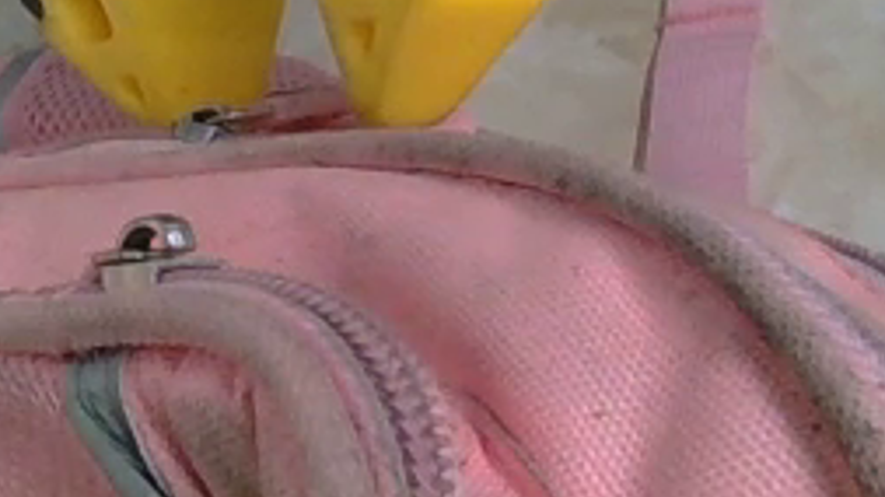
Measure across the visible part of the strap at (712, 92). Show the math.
Real size ≈ 2.6 cm
Edge pixels: (647, 87), (752, 96)
Apparent size = √((752 - 647)² + (96 - 87)²) = 105 px
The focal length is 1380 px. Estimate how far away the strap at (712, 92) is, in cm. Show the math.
Distance = focal length · real size / apparent size = 1380 · 2.6 / 105 = 34.2 cm
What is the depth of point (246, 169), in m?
0.170
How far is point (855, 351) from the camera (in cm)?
10.6
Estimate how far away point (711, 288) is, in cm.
11.8
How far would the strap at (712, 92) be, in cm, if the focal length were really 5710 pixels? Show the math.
Distance = focal length · real size / apparent size = 5710 · 2.6 / 105 = 141.4 cm
